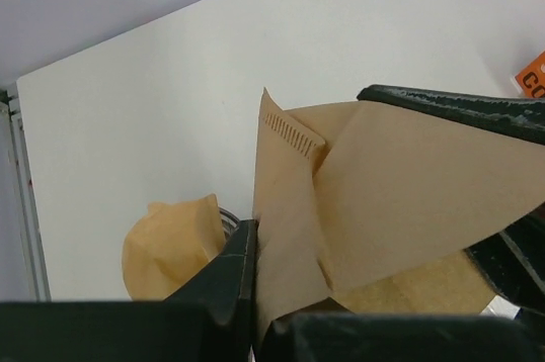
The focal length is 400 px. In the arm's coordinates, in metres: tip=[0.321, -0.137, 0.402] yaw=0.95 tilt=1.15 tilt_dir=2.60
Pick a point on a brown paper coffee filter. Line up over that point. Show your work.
Brown paper coffee filter: pixel (178, 238)
Where the gripper would land: (312, 277)
Error right in the image ≈ -0.094 m
Error up in the image ≈ 0.023 m
Image right, in the arm's axes = (cos(yaw), sin(yaw)) = (cos(0.95), sin(0.95)) = (0.582, 0.813)
Image up, in the arm's axes = (-sin(yaw), cos(yaw)) = (-0.813, 0.582)
Move = error right × image right + error up × image up = -0.094 × (0.582, 0.813) + 0.023 × (-0.813, 0.582) = (-0.073, -0.063) m
Goal = tip + move = (0.321, -0.137) + (-0.073, -0.063) = (0.248, -0.200) m
Length of the move = √((-0.073)² + (-0.063)²) = 0.096 m
Lined up before moving (within 0.02 m)? 0.096 ≥ 0.02, so no
